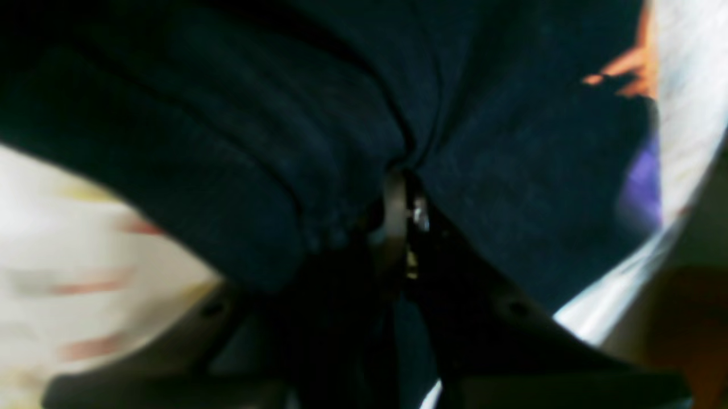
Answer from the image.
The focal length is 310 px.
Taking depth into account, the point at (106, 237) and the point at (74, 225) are 9 mm apart.
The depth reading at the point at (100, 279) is 101 mm.
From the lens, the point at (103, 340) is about 105 mm away.
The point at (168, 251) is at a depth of 105 mm.
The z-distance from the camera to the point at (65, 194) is 90 mm.
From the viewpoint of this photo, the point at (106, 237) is 98 mm away.
